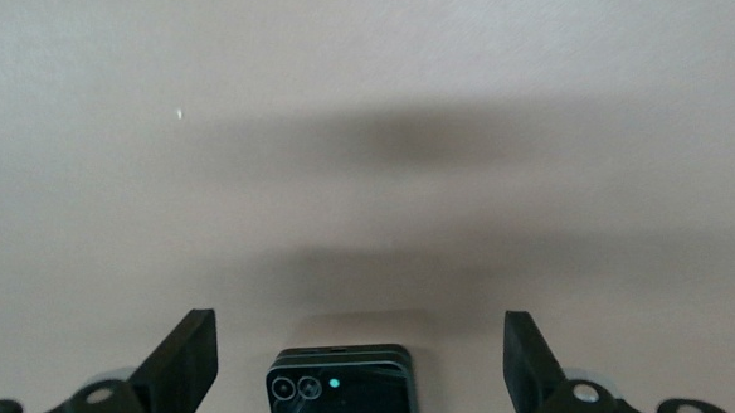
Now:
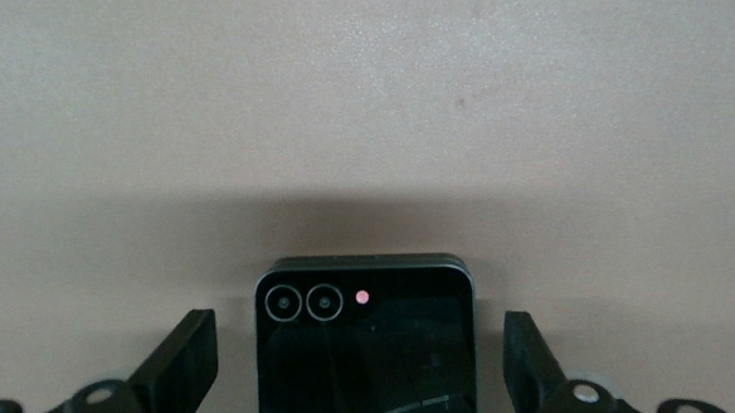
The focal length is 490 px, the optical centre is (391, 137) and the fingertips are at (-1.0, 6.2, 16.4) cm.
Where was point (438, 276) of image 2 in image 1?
[383, 370]
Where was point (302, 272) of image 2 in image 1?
[294, 368]
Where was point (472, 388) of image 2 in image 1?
out of view
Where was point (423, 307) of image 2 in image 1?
[375, 389]
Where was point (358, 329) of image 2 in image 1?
[333, 404]
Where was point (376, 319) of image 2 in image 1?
[345, 396]
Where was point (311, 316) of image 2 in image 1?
[302, 396]
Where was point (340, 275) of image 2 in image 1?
[318, 369]
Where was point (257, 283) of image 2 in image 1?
[265, 376]
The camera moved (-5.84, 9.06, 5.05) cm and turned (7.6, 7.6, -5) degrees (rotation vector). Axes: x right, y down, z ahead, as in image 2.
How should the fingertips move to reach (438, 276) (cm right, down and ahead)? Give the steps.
Match in image 1: (383, 370)
Lens distortion: small
With the camera's turn undone = (383, 370) rotated by (-7.6, -7.6, 5) degrees = (289, 455)
Disparity in y = 455 − 276 = 179 px
Pixels from centre = 455 − 137 = 318 px
Depth = (focal length × move down − pixels from centre × move ahead) ÷ disparity = (490 × 9.06 − 318 × 5.05) ÷ 179 = (4439.4 − 1605.9) ÷ 179 = 2833.5 ÷ 179 = 15.8 cm
Right of the camera = (x − centre x) × depth ÷ focal length = (438 − 391) × 15.8 ÷ 490 = 1.5 cm
Down from the camera = (y − centre y) × depth ÷ focal length = (276 − 137) × 15.8 ÷ 490 = 4.5 cm
From the fingertips = (right, down, depth) − fingertips = (1.5, 4.5, 15.8) − (-1.0, 6.2, 16.4) = (2.5, -1.7, -0.6) cm
Would closing now pinch that exact spot? maybe
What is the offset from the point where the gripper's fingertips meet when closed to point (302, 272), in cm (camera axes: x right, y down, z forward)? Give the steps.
Match in image 1: (294, 368)
Lens distortion: small
With the camera's turn undone = (294, 368) rotated by (-7.6, -7.6, 5) degrees = (188, 451)
Disparity in y = 451 − 272 = 179 px
Pixels from centre = 451 − 137 = 314 px
Depth = (focal length × move down − pixels from centre × move ahead) ÷ disparity = (490 × 9.06 − 314 × 5.05) ÷ 179 = (4439.4 − 1585.7) ÷ 179 = 2853.7 ÷ 179 = 15.9 cm
Right of the camera = (x − centre x) × depth ÷ focal length = (302 − 391) × 15.9 ÷ 490 = -2.9 cm
Down from the camera = (y − centre y) × depth ÷ focal length = (272 − 137) × 15.9 ÷ 490 = 4.4 cm
From the fingertips = (right, down, depth) − fingertips = (-2.9, 4.4, 15.9) − (-1.0, 6.2, 16.4) = (-1.9, -1.8, -0.5) cm
Would closing now pinch that exact spot? no
